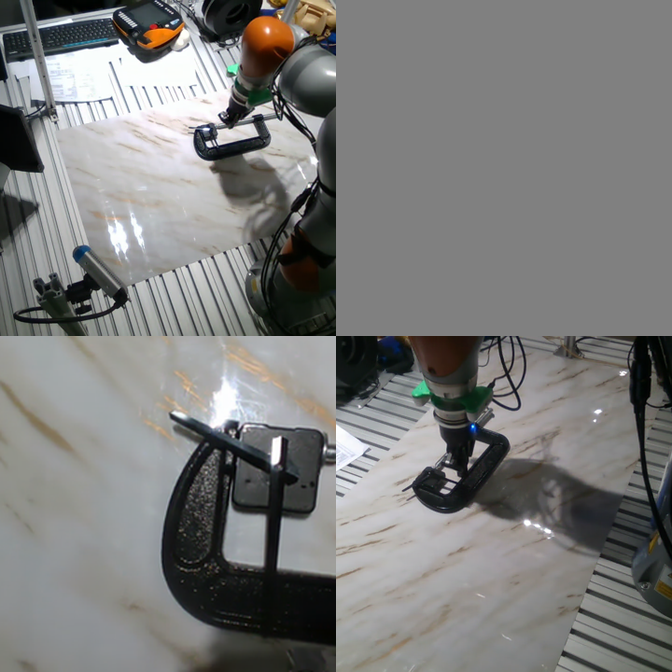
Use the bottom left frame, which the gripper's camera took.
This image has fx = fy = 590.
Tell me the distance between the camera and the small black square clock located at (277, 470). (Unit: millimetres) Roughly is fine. about 378 mm
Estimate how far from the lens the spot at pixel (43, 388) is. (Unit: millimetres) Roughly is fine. about 426 mm
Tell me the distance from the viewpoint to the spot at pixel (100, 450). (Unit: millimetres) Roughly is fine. about 422 mm
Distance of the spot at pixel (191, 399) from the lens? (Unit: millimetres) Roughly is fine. about 416 mm
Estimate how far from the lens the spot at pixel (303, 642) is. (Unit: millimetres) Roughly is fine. about 401 mm
